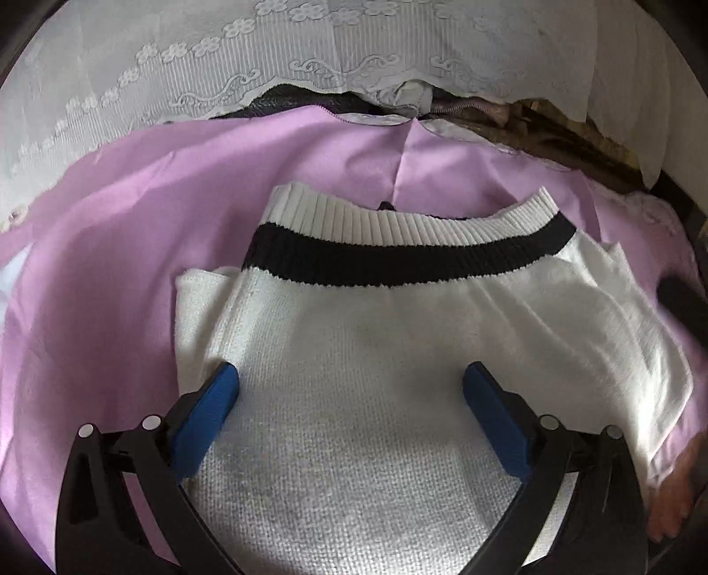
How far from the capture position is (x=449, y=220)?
18.7 cm

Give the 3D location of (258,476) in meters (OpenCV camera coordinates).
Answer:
(-0.033, 0.065, 0.075)

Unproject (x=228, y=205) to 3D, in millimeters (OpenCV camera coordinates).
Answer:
(-98, -68, 195)

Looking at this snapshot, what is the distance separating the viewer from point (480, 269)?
15.8cm

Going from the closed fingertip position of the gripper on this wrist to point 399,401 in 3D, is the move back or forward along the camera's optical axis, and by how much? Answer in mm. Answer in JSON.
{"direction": "back", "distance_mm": 31}

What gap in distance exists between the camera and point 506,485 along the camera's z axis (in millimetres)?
72

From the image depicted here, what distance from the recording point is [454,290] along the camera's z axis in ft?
0.477

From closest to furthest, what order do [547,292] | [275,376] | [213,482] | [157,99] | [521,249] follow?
[213,482] < [275,376] < [547,292] < [521,249] < [157,99]

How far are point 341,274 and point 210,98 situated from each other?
0.444 meters

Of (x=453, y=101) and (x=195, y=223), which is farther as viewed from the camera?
(x=453, y=101)

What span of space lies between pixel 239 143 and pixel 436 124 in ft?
0.899

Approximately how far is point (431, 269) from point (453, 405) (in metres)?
0.081

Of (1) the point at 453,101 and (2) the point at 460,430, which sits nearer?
(2) the point at 460,430

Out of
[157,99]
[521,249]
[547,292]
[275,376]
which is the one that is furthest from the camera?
[157,99]

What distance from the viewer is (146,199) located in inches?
7.50

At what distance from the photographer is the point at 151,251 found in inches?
6.22

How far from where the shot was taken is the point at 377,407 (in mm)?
97

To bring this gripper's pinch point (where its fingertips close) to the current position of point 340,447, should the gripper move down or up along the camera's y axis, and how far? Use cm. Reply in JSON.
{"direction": "down", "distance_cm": 2.1}

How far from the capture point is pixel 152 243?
16.3 cm

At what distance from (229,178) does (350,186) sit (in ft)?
0.371

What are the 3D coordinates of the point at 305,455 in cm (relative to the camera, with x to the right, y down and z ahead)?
(-1.6, 5.8, 8.3)

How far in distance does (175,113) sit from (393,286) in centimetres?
50.5

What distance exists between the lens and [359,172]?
9.33 inches

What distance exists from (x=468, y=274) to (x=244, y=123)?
0.963 ft

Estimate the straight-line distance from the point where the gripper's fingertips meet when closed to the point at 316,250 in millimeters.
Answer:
61

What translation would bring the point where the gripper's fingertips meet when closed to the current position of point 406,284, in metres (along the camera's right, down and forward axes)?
(0.030, -0.038, 0.015)

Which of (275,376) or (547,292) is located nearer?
(275,376)
